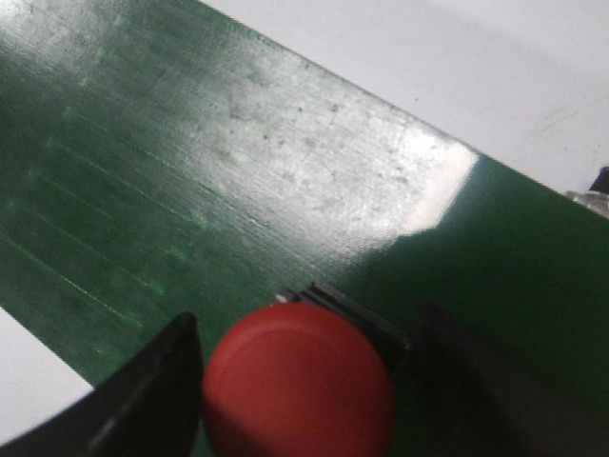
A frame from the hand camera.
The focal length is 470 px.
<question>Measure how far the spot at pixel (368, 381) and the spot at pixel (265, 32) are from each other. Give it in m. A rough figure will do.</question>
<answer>Roughly 0.22 meters in a straight line.</answer>
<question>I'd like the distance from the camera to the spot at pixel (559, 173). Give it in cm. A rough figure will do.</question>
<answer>It's 22 centimeters away.</answer>
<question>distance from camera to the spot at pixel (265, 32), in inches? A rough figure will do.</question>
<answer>Roughly 10 inches from the viewpoint.</answer>
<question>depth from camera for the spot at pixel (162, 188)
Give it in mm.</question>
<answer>181 millimeters or so.</answer>
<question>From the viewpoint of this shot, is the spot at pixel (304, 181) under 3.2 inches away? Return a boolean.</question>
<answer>False</answer>
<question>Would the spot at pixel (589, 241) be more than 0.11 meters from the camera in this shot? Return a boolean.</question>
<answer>True</answer>
